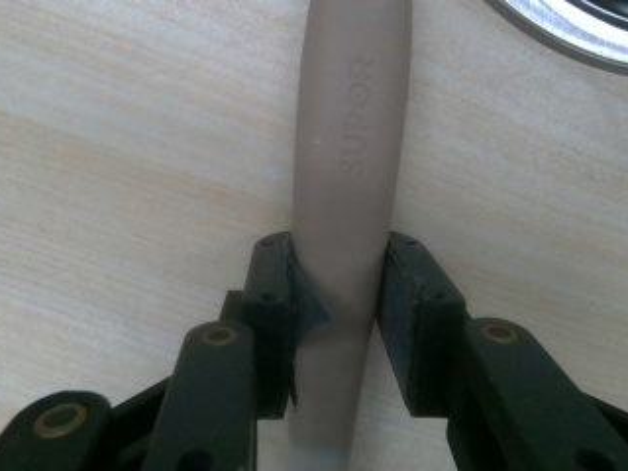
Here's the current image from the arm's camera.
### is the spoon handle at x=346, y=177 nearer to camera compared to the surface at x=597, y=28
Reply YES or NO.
YES

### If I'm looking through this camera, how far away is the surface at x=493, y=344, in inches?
That's 2.7 in.

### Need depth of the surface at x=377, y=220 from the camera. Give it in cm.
Estimated at 8.8 cm.

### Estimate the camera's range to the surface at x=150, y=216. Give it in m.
Roughly 0.123 m from the viewpoint.

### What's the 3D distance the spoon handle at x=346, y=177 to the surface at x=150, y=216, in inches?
Best guess: 2.6 in.

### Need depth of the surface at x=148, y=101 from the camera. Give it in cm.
11.5 cm.

